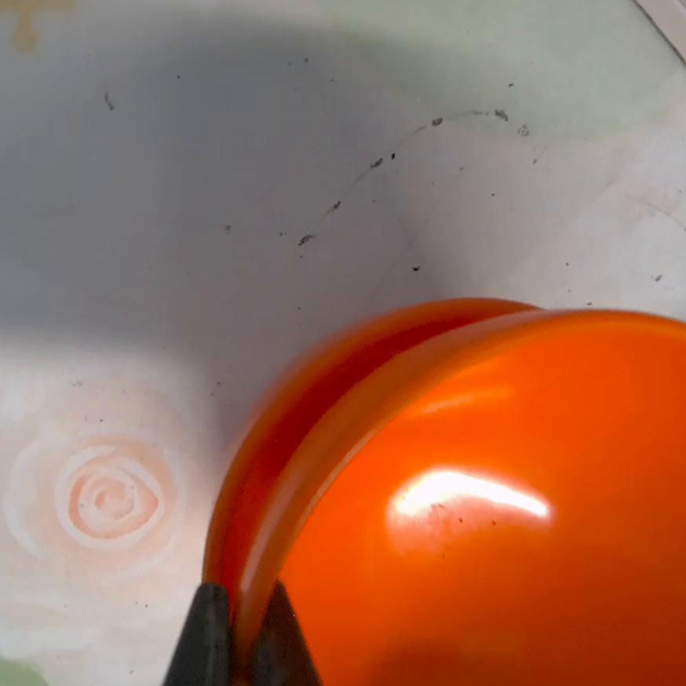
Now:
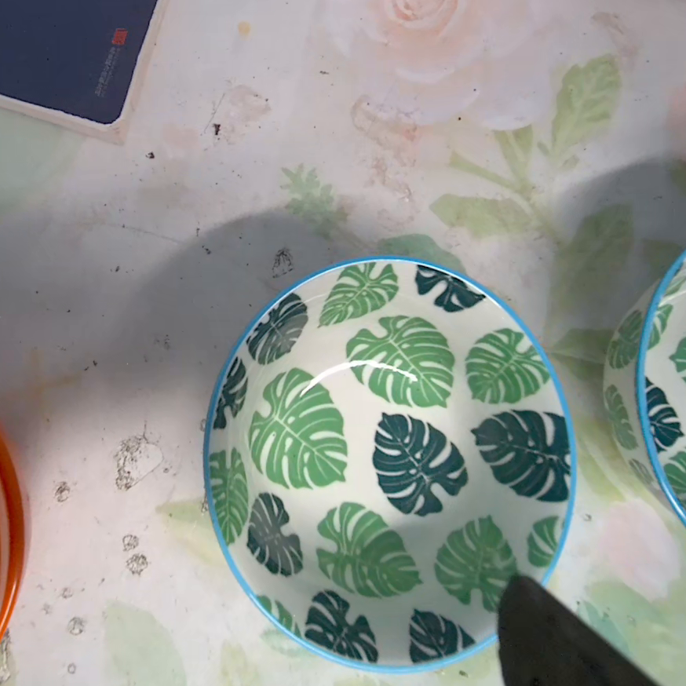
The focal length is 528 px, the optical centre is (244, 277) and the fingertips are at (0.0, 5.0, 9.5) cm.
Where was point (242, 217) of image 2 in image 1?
out of view
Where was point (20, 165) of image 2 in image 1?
[615, 88]
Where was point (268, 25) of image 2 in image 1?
out of view
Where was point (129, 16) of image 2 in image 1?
out of view
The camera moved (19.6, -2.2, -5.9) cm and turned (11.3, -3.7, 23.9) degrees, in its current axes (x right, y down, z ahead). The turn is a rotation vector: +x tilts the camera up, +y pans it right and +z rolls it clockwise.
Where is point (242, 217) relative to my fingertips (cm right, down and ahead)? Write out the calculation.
Match in image 1: out of view, so can't triangulate
Depth ~ 23.3 cm
Right of the camera = (x - centre x) * depth / focal length = (242 - 244) * 23.3 / 528 = -0.1 cm
Down from the camera = (y - centre y) * depth / focal length = (217 - 277) * 23.3 / 528 = -2.6 cm
From the fingertips = (right, down, depth) - fingertips = (-0.1, -2.6, 23.3) - (0.0, 5.0, 9.5) = (-0.1, -7.6, 13.8) cm
Between the fingers? no
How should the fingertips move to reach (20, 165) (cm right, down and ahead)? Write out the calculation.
Match in image 1: (615, 88)
Lens distortion: small
With the camera's turn undone = (615, 88) rotated by (-11.3, 3.7, -23.9) degrees = (551, 58)
Parallax in x = 551 - 20 = 531 px
Pixels from centre = 551 - 244 = 307 px
Depth = (focal length * move right - pixels from centre * move ahead) / parallax = (528 * 19.6 - 307 * (-5.9)) / 531 = (10348.8 - (-1811.3)) / 531 = 12160.1 / 531 = 22.9 cm
Right of the camera ~ -9.7 cm
Down from the camera ~ -4.6 cm
From the fingertips = (right, down, depth) - fingertips = (-9.7, -4.6, 22.9) - (0.0, 5.0, 9.5) = (-9.7, -9.6, 13.4) cm
Between the fingers? no
